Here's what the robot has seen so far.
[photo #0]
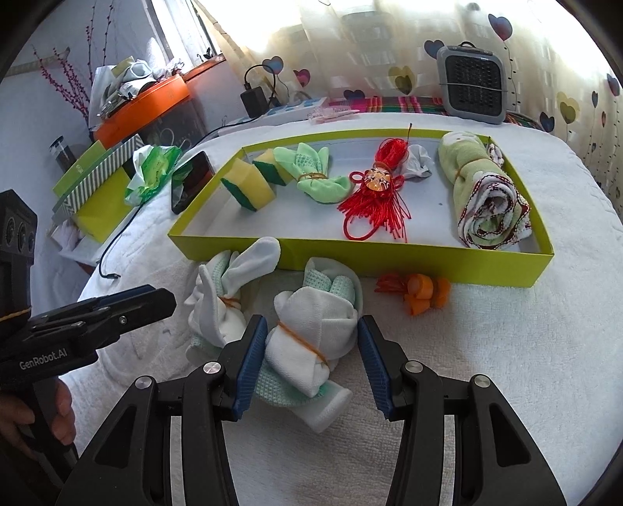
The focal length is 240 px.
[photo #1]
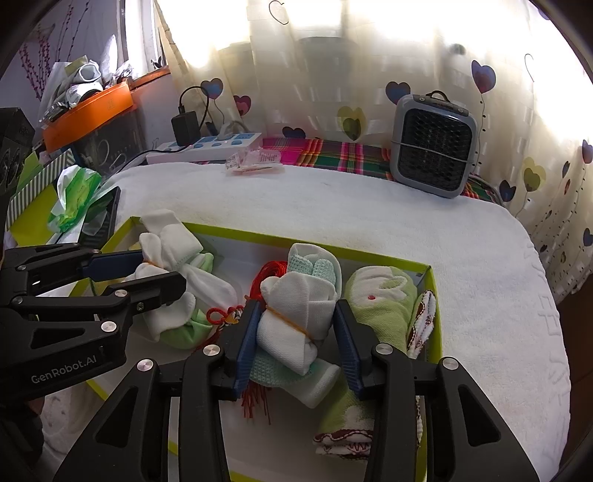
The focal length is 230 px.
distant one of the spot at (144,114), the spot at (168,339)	The spot at (144,114)
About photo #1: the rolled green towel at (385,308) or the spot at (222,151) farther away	The spot at (222,151)
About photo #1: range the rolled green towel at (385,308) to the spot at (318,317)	3.4 centimeters
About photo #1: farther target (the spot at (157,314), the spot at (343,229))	The spot at (343,229)
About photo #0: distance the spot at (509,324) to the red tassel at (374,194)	13.0 centimeters
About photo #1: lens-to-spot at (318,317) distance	10.4 centimeters
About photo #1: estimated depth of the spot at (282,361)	9.5 centimeters
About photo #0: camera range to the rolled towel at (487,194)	9.9 centimeters
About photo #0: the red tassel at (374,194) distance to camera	17.1 centimeters
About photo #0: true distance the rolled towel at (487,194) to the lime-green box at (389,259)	6.7 centimeters
